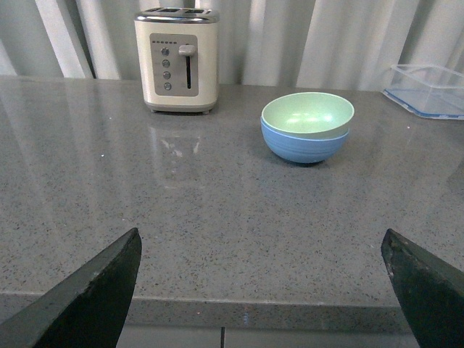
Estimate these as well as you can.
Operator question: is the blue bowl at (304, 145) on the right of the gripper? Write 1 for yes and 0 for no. 1
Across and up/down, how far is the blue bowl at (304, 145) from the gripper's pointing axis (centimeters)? 9.1 cm to the right / 9.0 cm down
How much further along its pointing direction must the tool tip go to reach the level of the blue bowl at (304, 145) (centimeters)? 28.9 cm
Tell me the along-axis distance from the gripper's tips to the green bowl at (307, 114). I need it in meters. 0.398 m
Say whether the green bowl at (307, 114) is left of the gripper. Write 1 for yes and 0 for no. 0
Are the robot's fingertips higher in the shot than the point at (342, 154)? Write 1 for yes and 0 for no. 0
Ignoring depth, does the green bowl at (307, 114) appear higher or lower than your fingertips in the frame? higher
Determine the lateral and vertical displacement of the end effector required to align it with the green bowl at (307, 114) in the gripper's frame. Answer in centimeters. 11.9 cm to the right / 8.2 cm down
